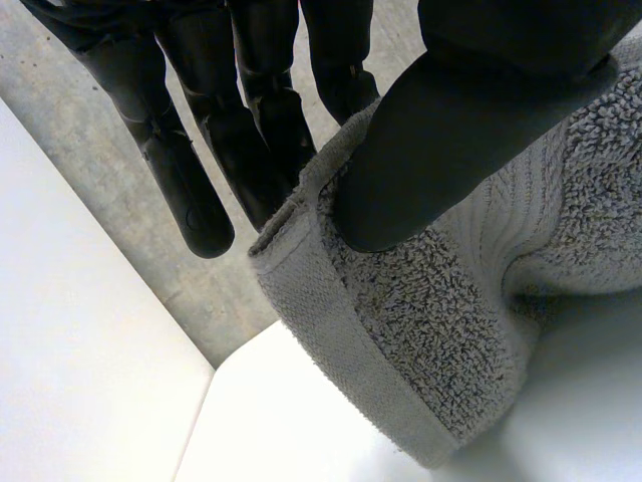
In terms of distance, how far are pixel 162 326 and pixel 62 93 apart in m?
0.391

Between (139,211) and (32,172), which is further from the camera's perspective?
(139,211)

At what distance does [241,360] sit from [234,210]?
0.241 m

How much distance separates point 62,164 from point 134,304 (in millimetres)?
259

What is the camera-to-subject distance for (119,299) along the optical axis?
536mm

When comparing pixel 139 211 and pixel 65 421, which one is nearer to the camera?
pixel 65 421

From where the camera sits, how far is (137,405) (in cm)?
43.4

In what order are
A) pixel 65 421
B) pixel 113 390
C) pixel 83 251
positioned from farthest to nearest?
1. pixel 83 251
2. pixel 113 390
3. pixel 65 421

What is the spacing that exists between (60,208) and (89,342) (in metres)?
0.225

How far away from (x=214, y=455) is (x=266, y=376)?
0.392 feet

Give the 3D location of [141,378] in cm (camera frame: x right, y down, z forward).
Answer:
(-21.7, 16.1, 47.1)

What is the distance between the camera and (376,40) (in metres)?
0.640

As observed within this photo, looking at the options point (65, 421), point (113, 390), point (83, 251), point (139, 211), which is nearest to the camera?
point (65, 421)

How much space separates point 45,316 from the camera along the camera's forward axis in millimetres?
396

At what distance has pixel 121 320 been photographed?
51.1 centimetres

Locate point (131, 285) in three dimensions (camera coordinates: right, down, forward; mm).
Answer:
(-287, 62, 591)

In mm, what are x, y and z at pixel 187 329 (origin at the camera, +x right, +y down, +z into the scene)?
(-228, 145, 665)

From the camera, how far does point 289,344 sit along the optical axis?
0.553m

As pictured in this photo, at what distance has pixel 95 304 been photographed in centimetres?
48.2

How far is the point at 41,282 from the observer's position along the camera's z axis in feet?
1.381

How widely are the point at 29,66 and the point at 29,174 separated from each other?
0.627 feet

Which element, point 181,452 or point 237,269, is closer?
point 181,452

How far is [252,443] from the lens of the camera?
0.381 m
